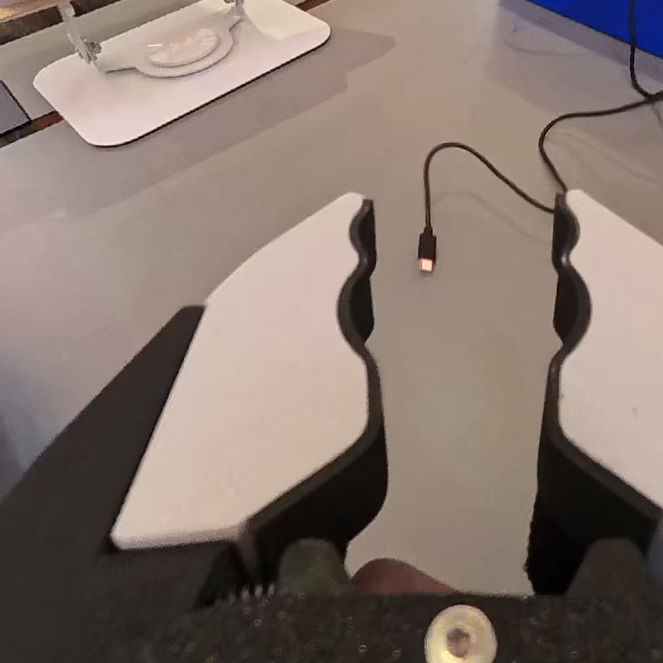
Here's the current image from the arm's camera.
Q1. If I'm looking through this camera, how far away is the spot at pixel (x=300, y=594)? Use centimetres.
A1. Close to 6.2 centimetres.

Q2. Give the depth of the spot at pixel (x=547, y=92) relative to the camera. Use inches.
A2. 15.9 inches.

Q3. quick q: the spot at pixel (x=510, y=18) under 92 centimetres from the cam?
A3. yes

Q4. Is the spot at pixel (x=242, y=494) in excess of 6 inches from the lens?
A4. no

